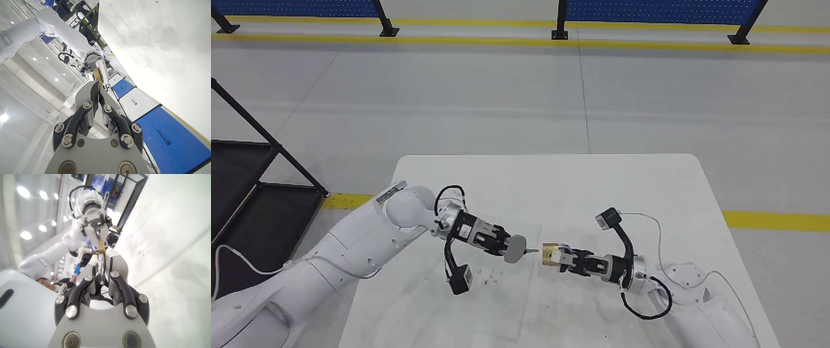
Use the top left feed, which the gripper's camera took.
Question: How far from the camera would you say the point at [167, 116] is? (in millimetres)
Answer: 1872 millimetres.

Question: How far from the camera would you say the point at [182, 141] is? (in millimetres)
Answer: 1350 millimetres.

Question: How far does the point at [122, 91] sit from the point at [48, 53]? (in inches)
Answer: 187.1 inches.

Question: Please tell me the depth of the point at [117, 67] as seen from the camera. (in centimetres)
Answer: 459.4 centimetres.

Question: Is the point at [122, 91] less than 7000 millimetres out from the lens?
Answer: Yes.

